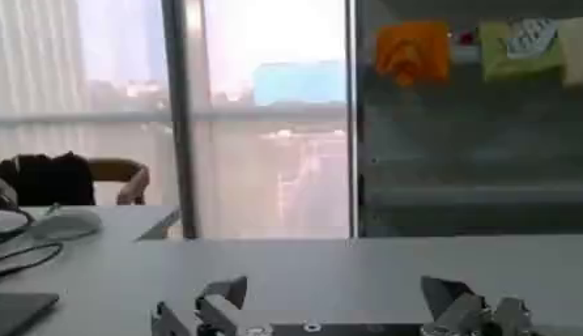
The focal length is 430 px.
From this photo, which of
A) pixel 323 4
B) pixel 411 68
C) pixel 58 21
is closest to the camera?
pixel 411 68

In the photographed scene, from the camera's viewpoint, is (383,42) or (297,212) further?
(297,212)

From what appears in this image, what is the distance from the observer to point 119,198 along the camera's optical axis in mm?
1304

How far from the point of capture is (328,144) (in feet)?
5.609

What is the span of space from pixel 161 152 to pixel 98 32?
21.38 inches

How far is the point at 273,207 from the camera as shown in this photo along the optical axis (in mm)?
1796

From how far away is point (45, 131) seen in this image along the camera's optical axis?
6.224ft

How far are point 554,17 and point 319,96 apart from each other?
840 millimetres

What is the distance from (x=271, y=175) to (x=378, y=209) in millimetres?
501

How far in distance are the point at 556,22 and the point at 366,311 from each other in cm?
98.5

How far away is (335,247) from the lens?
571 millimetres

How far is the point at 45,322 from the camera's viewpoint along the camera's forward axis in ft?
1.365

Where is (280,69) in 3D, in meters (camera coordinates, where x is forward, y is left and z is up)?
(1.699, 0.042, 0.381)

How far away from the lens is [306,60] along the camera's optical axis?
167.6 centimetres

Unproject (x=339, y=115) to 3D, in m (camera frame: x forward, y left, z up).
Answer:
(1.681, -0.187, 0.202)

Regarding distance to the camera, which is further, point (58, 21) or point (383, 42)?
point (58, 21)

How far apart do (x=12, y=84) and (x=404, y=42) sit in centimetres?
167.6

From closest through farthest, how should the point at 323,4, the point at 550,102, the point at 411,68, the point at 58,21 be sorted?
the point at 411,68 → the point at 550,102 → the point at 323,4 → the point at 58,21

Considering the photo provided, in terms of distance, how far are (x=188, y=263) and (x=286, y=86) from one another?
1243mm

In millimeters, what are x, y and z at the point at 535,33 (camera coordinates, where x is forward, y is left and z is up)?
(1036, -599, 330)

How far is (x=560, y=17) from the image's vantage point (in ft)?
4.523

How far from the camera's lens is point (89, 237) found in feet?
2.185

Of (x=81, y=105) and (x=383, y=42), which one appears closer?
(x=383, y=42)
